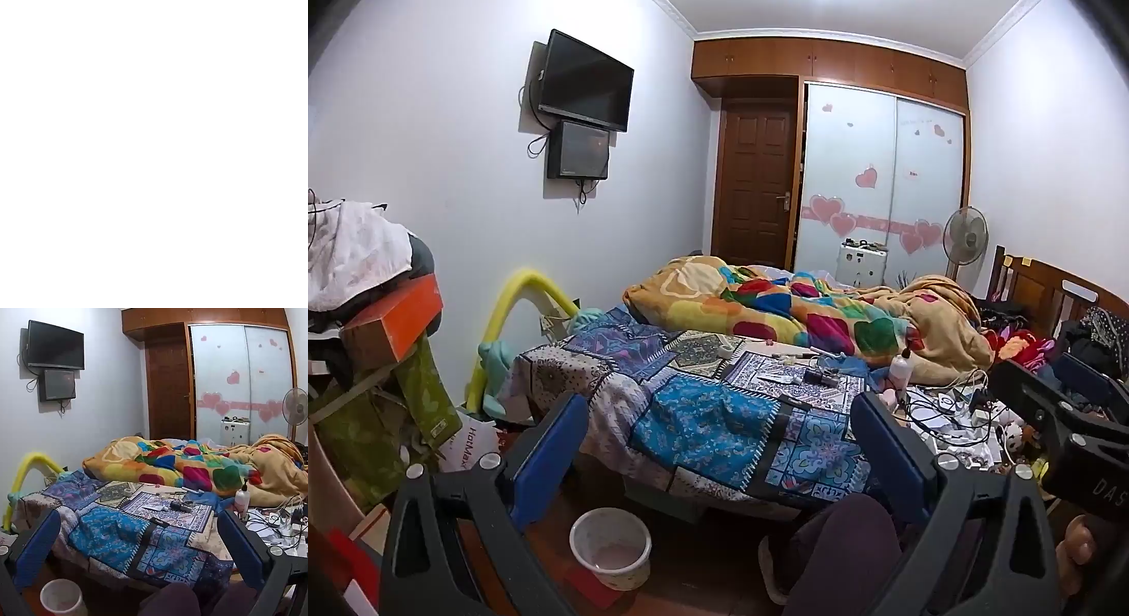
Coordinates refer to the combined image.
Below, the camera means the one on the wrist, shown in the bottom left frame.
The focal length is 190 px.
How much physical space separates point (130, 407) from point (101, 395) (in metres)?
0.817

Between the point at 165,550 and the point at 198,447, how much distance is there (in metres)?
1.030

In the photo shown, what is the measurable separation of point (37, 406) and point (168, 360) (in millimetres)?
2432

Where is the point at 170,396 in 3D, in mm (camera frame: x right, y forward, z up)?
(307, 3119, 1151)

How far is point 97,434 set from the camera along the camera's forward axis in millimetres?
2191

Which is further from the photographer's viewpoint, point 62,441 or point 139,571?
point 62,441

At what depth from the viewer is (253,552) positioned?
0.081 m

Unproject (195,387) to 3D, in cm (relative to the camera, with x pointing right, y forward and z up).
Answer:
(58.9, 237.5, 101.3)

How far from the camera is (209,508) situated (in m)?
0.682

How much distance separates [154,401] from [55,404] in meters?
2.061

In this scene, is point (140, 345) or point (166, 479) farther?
point (140, 345)

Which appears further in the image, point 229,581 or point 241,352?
point 241,352

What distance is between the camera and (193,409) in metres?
2.472

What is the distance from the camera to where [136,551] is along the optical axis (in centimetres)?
56.6

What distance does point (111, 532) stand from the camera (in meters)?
0.618

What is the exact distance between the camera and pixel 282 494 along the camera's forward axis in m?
0.779

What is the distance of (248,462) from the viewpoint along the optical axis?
3.112ft
